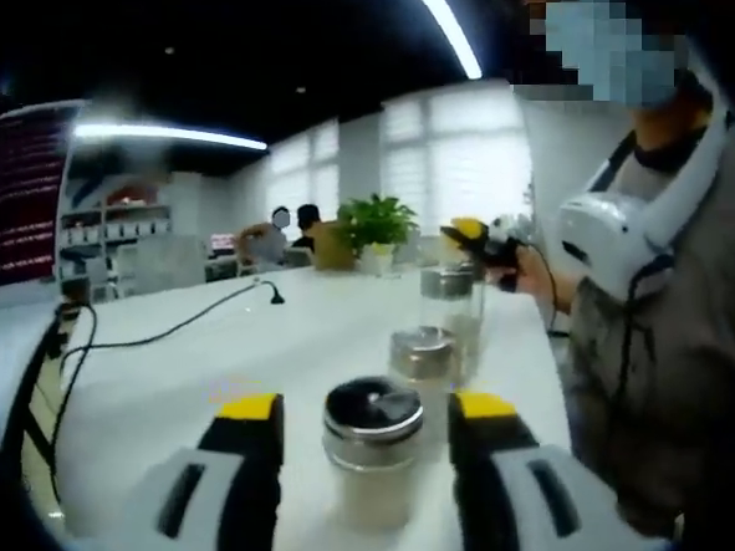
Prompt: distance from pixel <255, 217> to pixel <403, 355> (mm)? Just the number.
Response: 5012

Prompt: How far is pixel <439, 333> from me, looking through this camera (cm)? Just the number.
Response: 17.4

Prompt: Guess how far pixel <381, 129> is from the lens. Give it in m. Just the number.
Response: 2.892

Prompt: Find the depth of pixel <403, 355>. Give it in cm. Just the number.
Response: 15.9

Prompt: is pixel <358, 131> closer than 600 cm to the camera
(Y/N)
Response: Y

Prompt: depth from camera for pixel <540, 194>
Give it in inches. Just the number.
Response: 75.8

